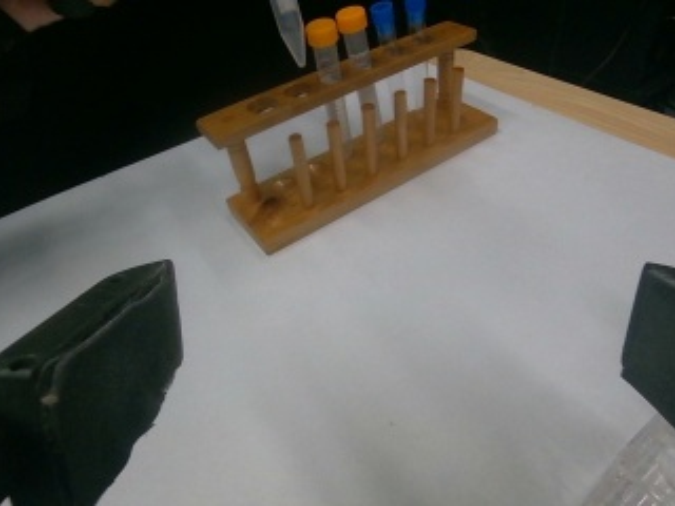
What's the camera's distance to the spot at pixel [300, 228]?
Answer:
approximately 33.9 cm
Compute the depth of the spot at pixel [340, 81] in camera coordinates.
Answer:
approximately 33.5 cm
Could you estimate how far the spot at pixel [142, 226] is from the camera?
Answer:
approximately 38.3 cm
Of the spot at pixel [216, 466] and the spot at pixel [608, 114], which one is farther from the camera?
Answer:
the spot at pixel [608, 114]
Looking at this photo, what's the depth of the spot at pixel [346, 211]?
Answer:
approximately 35.6 cm
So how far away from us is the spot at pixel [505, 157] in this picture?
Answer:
approximately 38.6 cm
